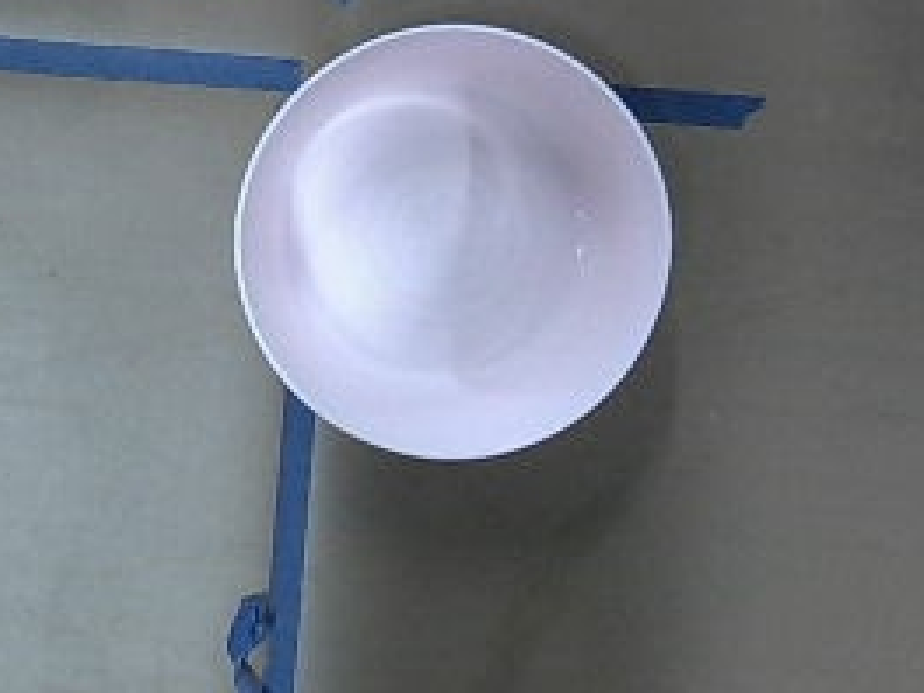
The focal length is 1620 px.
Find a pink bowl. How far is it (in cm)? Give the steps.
Pixel: (449, 243)
Opposite edges: (236, 243), (673, 243)
Size in the image = 673 - 236 = 437 px
Actual size: about 12.0 cm
Distance from the camera = focal length * actual size / size in the image = 1620 * 12.0 / 437 = 44.5 cm
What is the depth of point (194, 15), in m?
0.477
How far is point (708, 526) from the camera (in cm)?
49.7
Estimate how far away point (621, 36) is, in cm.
47.8
